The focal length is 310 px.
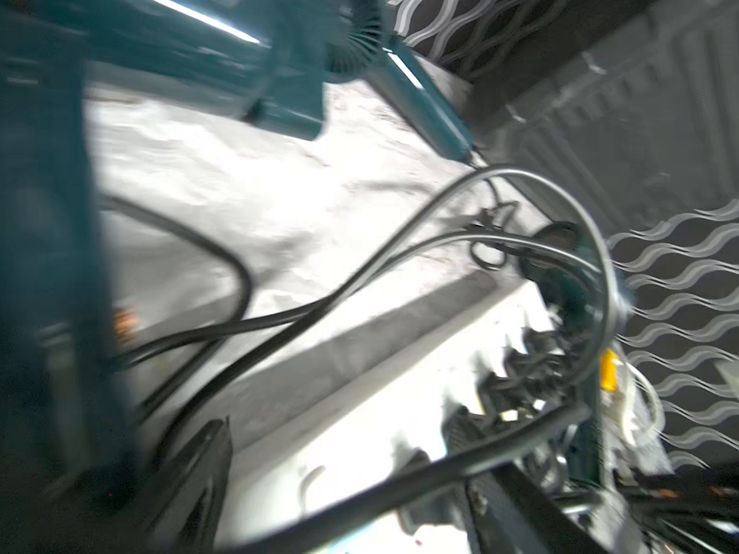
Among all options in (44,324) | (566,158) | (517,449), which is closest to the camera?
(44,324)

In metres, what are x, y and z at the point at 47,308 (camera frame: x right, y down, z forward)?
(-0.073, 0.007, 0.064)

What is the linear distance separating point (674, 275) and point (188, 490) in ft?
2.46

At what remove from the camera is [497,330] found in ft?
0.79

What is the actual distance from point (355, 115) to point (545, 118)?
21.3 cm

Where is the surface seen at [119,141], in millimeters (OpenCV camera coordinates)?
(-102, -52, 115)

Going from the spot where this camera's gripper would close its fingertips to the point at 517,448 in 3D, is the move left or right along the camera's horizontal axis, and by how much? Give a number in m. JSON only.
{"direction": "right", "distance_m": 0.046}

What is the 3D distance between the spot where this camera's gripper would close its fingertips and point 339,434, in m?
0.04

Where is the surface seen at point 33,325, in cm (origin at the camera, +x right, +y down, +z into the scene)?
(-7.4, 1.0, 6.2)

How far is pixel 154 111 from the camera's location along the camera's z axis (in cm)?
12.7

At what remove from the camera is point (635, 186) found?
0.42 meters

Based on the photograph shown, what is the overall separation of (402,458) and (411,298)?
0.312ft

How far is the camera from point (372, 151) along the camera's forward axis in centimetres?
23.5

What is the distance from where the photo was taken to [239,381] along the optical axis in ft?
0.42

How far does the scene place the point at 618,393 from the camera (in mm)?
449

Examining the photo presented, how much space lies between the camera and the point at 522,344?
261mm

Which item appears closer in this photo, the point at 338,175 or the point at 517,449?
the point at 517,449

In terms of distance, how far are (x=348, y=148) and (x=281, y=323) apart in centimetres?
13.7

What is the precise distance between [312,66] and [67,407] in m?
0.15

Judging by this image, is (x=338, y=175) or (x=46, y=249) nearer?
(x=46, y=249)

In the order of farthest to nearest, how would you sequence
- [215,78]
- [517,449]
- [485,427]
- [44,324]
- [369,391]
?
[485,427], [369,391], [215,78], [517,449], [44,324]

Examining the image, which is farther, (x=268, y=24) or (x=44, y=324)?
(x=268, y=24)

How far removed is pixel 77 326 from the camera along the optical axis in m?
0.07

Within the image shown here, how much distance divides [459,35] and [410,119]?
250mm

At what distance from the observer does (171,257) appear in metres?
0.12

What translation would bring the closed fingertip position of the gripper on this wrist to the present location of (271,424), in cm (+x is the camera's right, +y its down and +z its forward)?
(-3.4, 1.3, 3.5)

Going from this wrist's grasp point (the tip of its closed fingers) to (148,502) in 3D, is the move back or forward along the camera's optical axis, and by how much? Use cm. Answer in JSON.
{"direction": "back", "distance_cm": 3.2}
